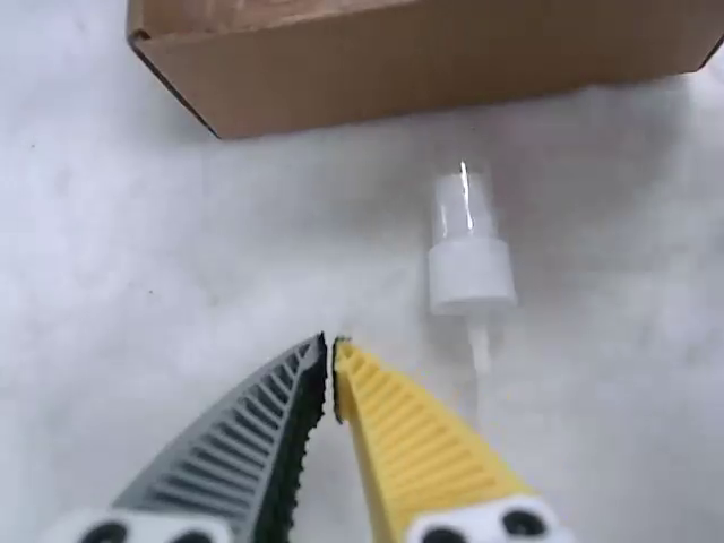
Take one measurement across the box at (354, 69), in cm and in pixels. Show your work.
Physical size ≈ 16.4 cm
Endpoints: (151, 69), (698, 69)
Apparent size = 698 − 151 = 547 px
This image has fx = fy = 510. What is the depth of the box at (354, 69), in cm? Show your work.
Distance = focal length × physical size ÷ apparent size = 510 × 16.4 ÷ 547 = 15.3 cm
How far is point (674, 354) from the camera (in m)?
0.142
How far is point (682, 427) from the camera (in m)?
0.137
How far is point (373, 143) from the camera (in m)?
0.177
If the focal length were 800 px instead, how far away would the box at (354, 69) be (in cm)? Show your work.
Distance = focal length × physical size ÷ apparent size = 800 × 16.4 ÷ 547 = 24.0 cm
